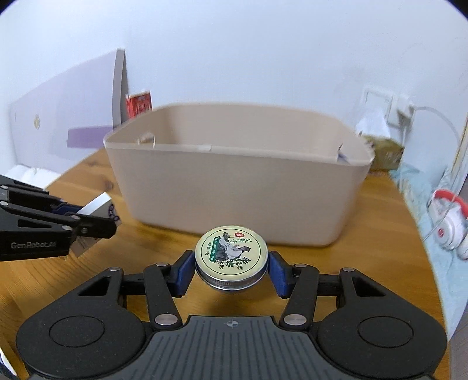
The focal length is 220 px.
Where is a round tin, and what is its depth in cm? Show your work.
Pixel: (231, 256)
Edge pixels: (195, 258), (267, 258)
Apparent size = 267 - 195 = 72 px
Physical size ≈ 4.1 cm
Distance = focal length × physical size / apparent size = 220 × 4.1 / 72 = 12.5 cm
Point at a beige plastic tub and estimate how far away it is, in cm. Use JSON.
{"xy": [263, 169], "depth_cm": 17.3}
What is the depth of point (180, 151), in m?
0.174
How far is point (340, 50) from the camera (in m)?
0.408
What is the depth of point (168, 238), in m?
0.253
